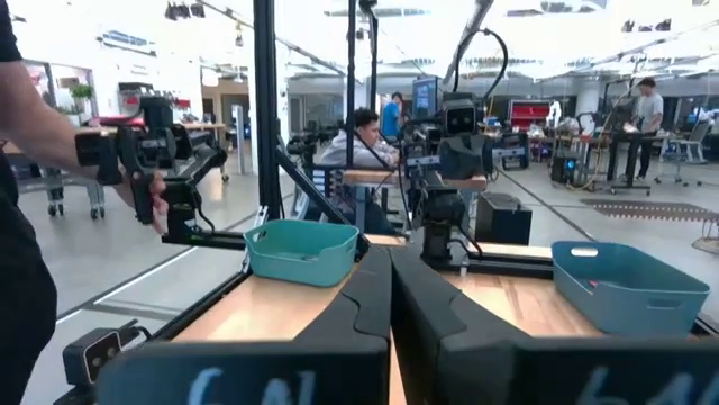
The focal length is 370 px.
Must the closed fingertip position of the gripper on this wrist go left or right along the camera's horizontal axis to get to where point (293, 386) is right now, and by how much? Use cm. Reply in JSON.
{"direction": "left", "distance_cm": 1.7}

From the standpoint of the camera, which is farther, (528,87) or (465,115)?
(528,87)

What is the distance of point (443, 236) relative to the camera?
0.733m

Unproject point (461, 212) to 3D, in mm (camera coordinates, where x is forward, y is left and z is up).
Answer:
(717, -204, -23)

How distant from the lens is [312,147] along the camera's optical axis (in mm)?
2251

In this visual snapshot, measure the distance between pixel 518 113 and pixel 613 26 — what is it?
1.605 meters

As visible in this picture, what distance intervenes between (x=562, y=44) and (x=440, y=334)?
6.102 meters

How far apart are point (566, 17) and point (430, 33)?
6.248 feet

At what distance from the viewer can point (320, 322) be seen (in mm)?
63

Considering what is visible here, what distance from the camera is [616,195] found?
5.127 m

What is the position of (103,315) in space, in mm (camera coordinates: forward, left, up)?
(2086, 1471, -666)

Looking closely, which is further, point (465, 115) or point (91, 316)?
point (91, 316)

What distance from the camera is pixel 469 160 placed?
49.2 cm

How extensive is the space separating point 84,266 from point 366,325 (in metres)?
3.432

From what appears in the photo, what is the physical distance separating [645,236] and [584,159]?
208.4cm

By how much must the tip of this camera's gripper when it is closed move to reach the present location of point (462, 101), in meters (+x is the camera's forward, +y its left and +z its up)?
(0.456, -0.152, 0.172)

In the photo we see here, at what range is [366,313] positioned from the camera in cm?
6.6

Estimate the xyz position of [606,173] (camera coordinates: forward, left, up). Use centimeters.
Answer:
(544.7, -375.5, 40.3)

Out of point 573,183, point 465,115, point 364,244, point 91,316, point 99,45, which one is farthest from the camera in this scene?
point 573,183

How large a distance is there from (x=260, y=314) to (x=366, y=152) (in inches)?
70.62

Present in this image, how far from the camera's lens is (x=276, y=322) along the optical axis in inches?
21.08

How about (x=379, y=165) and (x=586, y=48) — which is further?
(x=586, y=48)

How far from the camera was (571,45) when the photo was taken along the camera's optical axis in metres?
4.997

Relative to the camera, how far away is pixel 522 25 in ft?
16.350

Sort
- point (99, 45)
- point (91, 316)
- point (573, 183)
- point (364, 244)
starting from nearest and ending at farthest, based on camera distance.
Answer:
point (364, 244), point (91, 316), point (99, 45), point (573, 183)

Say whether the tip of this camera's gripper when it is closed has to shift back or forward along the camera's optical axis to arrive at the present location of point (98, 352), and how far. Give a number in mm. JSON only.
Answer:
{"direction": "forward", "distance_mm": 285}

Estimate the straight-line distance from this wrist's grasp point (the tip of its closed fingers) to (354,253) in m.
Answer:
0.590
